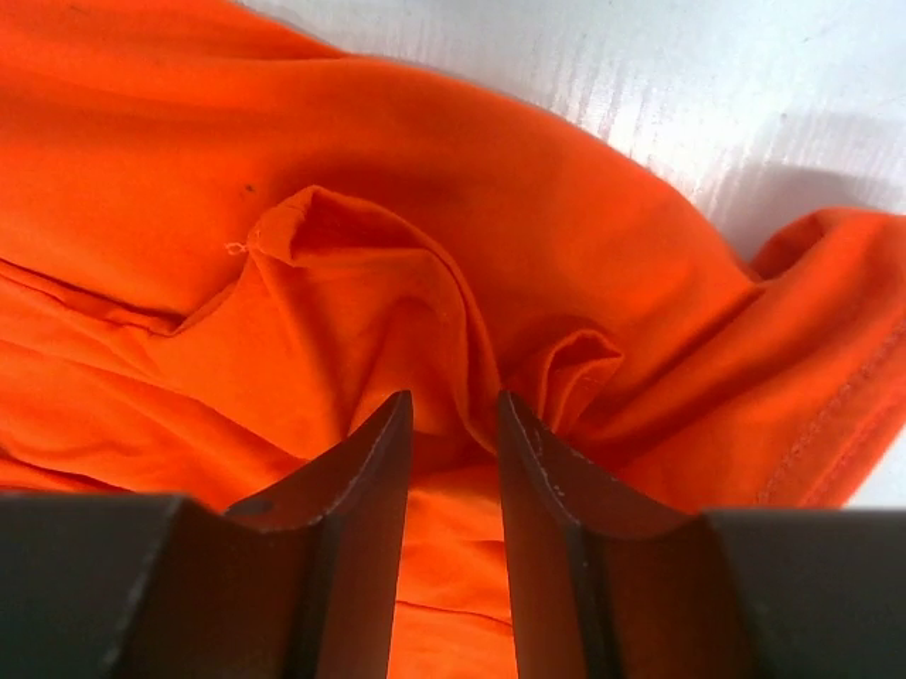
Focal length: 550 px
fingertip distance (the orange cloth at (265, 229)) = 6.8 cm
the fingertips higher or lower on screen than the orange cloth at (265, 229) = lower
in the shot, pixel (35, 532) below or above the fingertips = below
